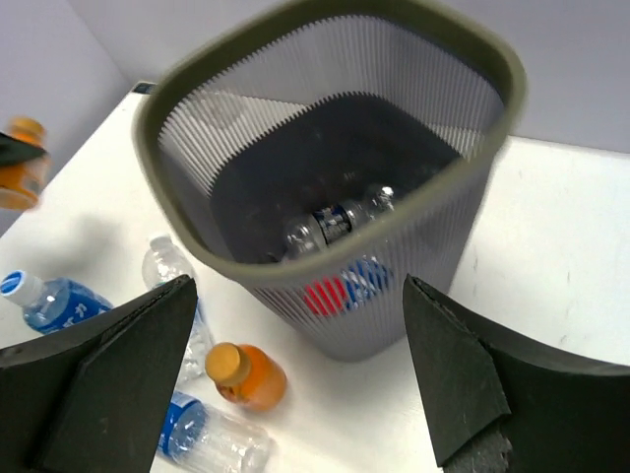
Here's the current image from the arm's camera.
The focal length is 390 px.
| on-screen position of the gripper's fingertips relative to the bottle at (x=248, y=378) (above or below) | above |
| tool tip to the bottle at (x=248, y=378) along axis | 0.059 m |
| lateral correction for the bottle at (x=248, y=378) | 0.063 m to the left |
